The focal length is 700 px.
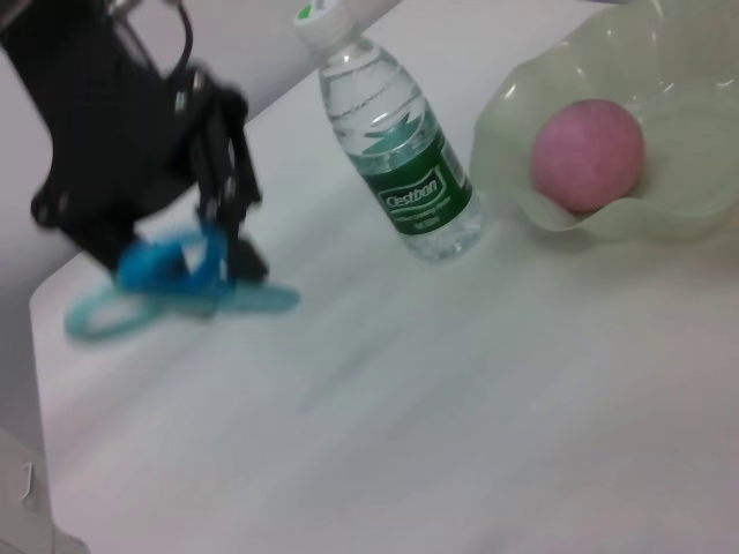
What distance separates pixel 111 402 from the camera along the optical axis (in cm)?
54.8

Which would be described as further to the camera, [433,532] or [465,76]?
[465,76]

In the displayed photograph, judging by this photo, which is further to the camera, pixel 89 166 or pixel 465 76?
pixel 465 76

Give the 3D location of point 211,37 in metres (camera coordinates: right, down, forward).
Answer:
(-0.186, -0.272, 0.792)

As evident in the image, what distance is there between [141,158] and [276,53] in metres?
0.577

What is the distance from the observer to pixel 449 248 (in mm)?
460

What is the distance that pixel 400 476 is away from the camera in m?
0.365

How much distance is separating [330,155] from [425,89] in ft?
0.357

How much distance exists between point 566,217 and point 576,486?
0.504 feet

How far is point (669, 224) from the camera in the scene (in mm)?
353

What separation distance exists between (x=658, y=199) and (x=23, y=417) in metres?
0.777

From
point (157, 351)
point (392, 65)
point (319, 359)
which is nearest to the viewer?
point (392, 65)

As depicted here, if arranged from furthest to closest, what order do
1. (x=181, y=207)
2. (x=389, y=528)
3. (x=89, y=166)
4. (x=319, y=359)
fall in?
(x=181, y=207)
(x=319, y=359)
(x=389, y=528)
(x=89, y=166)

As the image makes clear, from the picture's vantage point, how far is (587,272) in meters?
0.400

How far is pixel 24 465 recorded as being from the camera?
1430 mm

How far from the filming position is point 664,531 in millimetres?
283

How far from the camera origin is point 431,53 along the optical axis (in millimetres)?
710

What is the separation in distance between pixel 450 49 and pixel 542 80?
0.240 meters

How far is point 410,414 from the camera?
39.0 centimetres

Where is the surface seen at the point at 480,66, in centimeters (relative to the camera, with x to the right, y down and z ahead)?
(9.4, -19.3, 63.8)

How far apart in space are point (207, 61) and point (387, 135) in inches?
18.64

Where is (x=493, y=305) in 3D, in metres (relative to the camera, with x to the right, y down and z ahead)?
(0.070, 0.016, 0.418)

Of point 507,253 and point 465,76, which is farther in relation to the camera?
point 465,76
